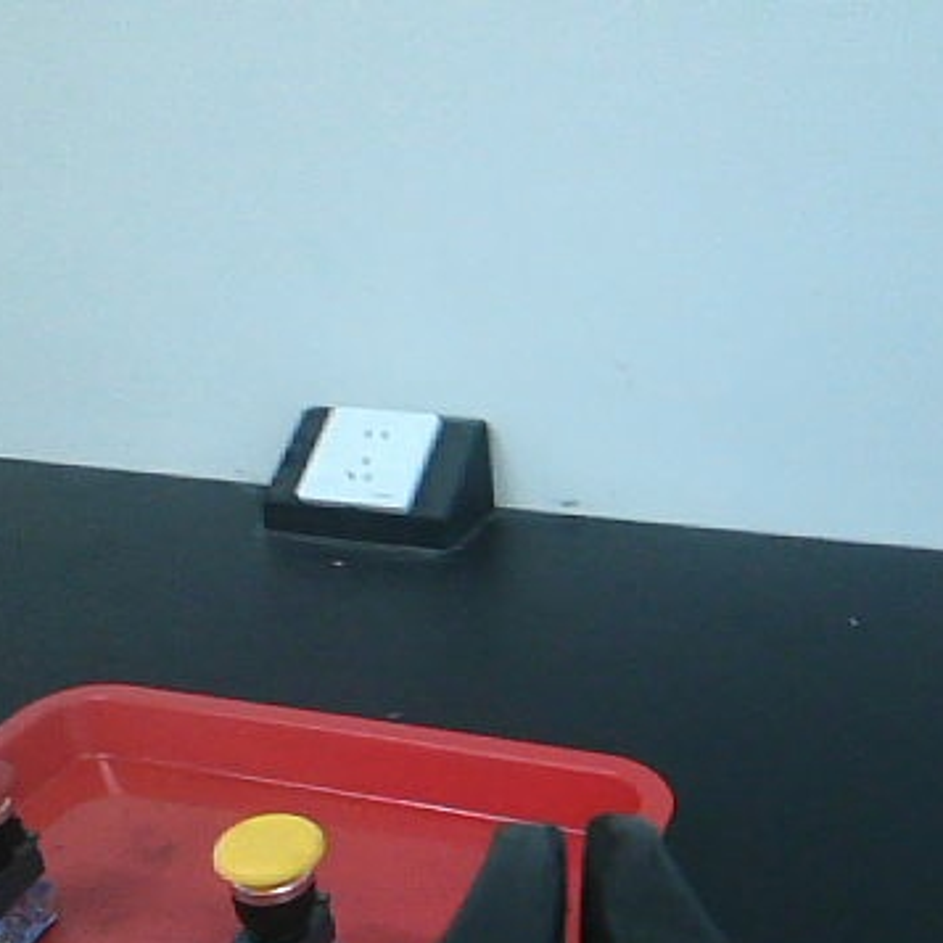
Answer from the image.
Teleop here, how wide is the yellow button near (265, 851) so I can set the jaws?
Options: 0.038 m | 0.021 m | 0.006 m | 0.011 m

0.038 m

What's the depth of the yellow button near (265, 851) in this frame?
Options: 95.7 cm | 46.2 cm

46.2 cm

